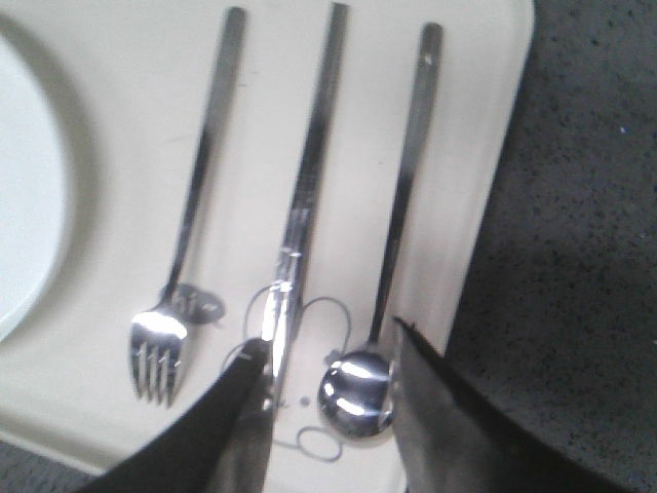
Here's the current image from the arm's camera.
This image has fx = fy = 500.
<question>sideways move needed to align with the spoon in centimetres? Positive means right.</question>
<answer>1</answer>
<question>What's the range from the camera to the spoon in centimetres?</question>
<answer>22</answer>
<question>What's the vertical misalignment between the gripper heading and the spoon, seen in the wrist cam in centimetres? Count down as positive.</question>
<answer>7</answer>
